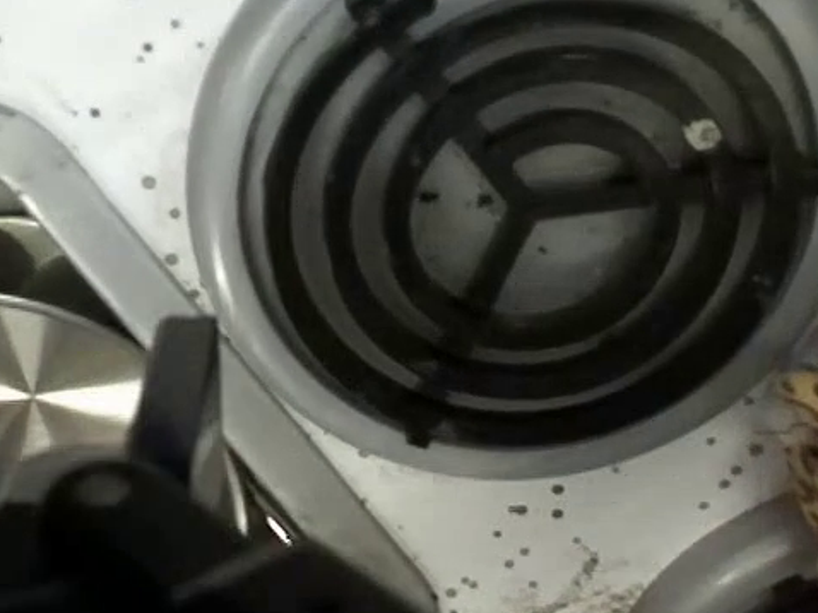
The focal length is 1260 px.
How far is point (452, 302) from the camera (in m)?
0.266
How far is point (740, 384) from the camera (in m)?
0.275
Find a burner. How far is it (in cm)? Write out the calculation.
Location: (560, 130)
Edges: (262, 200), (797, 246)
Span in the image = sqrt((797 - 262)^2 + (246 - 200)^2) = 537 px
Physical span: about 11.1 cm
Depth = focal length * physical span / span in the image = 1260 * 11.1 / 537 = 26.0 cm
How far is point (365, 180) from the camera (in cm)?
25.4
